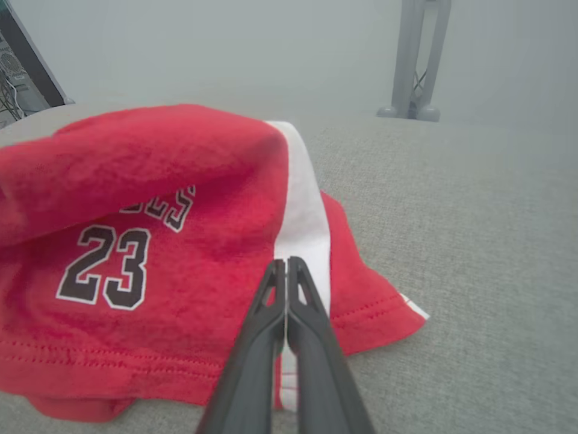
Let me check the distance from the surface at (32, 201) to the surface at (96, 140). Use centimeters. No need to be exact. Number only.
3

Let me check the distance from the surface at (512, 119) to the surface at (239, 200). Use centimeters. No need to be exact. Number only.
61

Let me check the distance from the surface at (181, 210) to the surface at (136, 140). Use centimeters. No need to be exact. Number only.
3

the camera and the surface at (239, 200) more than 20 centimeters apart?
no

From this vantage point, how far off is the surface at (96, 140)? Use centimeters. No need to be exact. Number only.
10

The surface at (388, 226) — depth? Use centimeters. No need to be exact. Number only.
19

